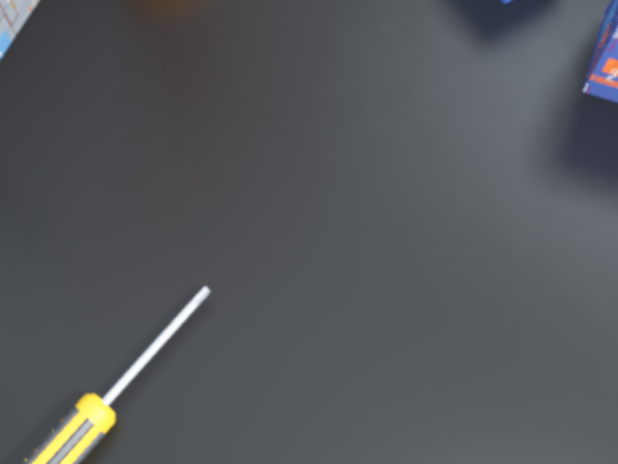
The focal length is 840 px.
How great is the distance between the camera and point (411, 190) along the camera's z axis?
0.481 meters

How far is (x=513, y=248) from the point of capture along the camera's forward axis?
0.468m

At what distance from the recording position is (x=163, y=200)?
0.475 metres

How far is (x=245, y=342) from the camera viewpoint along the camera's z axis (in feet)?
1.455

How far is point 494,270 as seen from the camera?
1.518 feet
